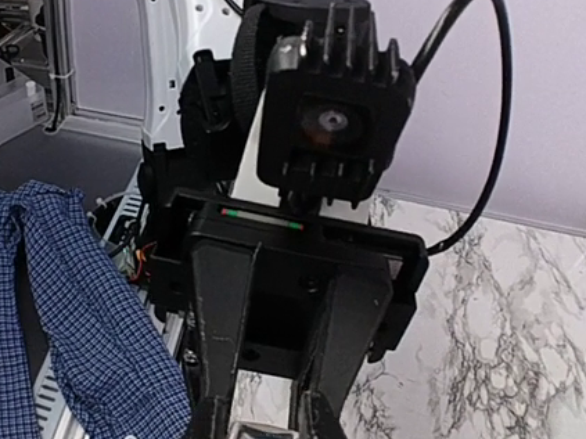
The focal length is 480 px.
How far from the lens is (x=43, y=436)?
1.234 feet

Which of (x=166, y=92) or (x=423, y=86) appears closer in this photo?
(x=166, y=92)

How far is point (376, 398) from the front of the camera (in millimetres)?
482

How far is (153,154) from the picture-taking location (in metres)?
0.463

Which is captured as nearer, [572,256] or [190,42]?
[190,42]

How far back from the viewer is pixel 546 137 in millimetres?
703

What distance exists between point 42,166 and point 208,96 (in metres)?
0.466

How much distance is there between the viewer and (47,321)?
0.428m

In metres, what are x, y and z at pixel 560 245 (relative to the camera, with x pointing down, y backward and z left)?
(0.052, -0.715, -0.447)

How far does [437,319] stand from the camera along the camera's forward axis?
0.570m

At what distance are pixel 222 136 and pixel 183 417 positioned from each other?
251mm

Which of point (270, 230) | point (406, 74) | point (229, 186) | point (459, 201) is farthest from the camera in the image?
point (459, 201)

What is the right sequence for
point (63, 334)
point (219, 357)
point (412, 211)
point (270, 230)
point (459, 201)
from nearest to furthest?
point (219, 357) → point (270, 230) → point (63, 334) → point (412, 211) → point (459, 201)

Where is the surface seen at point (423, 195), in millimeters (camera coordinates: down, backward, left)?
(-38, -800, -224)

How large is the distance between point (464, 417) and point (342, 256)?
42.0 centimetres

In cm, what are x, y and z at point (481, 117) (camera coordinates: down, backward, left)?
(-15.2, -68.9, -29.3)

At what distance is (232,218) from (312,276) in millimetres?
34

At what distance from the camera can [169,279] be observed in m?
0.176

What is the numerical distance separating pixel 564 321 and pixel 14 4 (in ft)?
4.330

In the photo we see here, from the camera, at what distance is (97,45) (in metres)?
0.646

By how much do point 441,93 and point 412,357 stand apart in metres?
0.379

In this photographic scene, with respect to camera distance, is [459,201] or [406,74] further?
[459,201]

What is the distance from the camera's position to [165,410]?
38.0 centimetres
